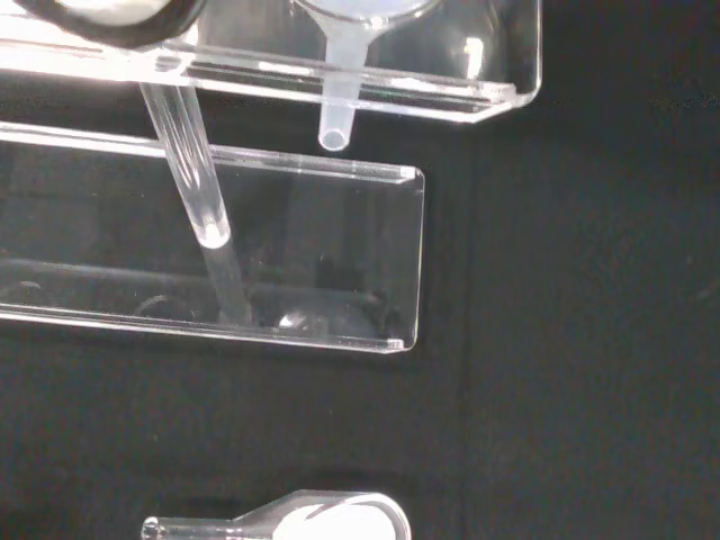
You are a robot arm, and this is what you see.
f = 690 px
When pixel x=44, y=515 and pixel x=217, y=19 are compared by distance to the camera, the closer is pixel x=217, y=19.
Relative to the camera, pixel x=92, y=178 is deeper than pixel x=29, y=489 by 0.05m.
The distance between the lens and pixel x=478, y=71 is 0.16m.
